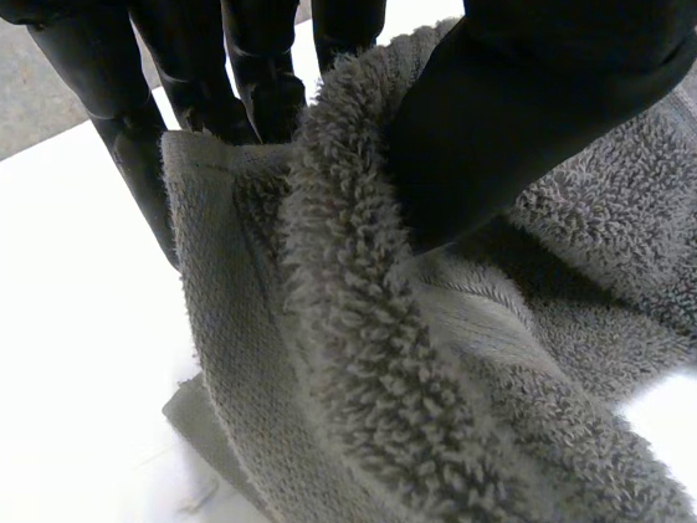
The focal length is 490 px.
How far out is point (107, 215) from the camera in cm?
38.3

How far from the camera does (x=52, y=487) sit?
200mm

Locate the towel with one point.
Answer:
(430, 388)

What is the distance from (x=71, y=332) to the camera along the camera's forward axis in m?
0.279

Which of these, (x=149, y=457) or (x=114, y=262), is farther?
(x=114, y=262)

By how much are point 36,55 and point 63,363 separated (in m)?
0.471

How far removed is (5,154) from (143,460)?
1.849 ft

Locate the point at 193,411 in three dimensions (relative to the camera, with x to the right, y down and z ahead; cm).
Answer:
(-6.7, 6.4, 20.6)

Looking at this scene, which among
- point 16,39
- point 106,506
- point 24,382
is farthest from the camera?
point 16,39

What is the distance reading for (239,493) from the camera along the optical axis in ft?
0.589

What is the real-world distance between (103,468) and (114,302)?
0.378ft

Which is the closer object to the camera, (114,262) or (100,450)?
(100,450)

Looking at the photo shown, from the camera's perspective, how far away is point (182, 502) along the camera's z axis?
0.596 feet

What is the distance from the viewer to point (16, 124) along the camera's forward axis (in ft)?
1.907

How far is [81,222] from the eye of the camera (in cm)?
38.8

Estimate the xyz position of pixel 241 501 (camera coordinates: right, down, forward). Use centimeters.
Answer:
(-4.0, 8.9, 17.7)

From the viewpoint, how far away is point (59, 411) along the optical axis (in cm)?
23.3
